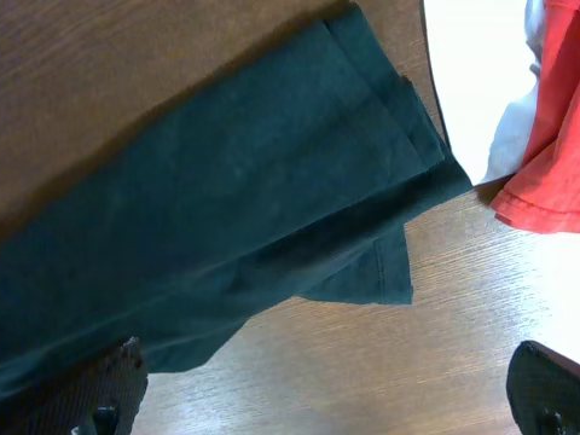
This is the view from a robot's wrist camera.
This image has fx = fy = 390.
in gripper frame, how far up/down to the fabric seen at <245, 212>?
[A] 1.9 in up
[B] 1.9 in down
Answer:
B
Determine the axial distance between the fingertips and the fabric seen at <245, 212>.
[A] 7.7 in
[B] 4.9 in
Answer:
A
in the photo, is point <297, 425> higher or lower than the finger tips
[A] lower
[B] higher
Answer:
A
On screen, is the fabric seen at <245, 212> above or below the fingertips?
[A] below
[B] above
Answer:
B
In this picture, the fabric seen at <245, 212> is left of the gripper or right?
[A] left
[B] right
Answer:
A
